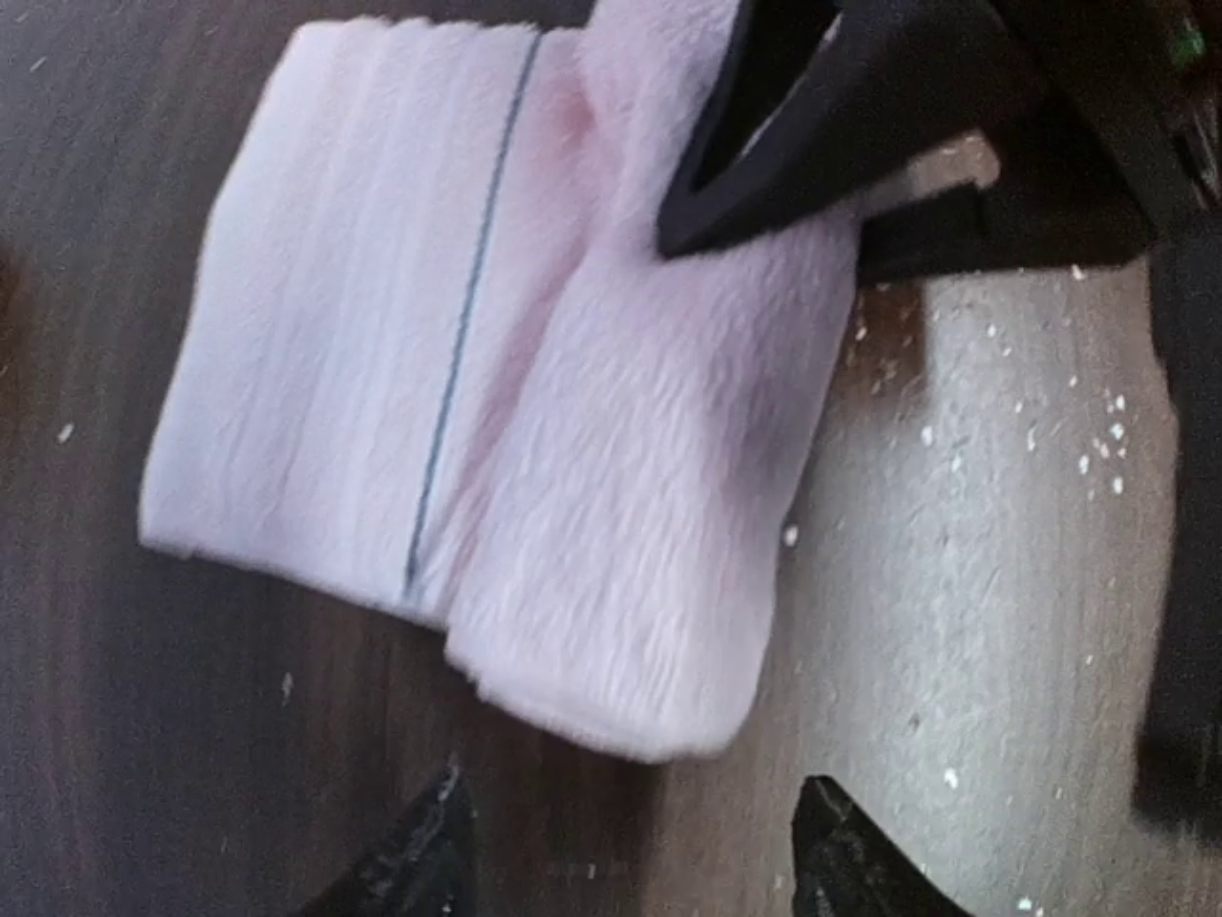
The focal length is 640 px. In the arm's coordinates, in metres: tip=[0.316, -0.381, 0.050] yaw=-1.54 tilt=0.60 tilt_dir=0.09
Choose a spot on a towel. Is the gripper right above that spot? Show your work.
Towel: pixel (455, 411)
Where the gripper would land: (642, 751)
Gap right in the picture ≈ -0.042 m
Gap up in the picture ≈ 0.074 m
Picture right, in the arm's axes = (cos(yaw), sin(yaw)) = (cos(-1.54), sin(-1.54)) = (0.031, -1.000)
Picture up, in the arm's axes = (-sin(yaw), cos(yaw)) = (1.000, 0.031)
Move = gap right × picture right + gap up × picture up = -0.042 × (0.031, -1.000) + 0.074 × (1.000, 0.031) = (0.073, 0.044) m
New position = tip + move = (0.316, -0.381) + (0.073, 0.044) = (0.389, -0.337) m
Distance to move = √(0.073² + 0.044²) = 0.085 m
Lined up (within 0.02 m)? 0.085 ≥ 0.02, so no
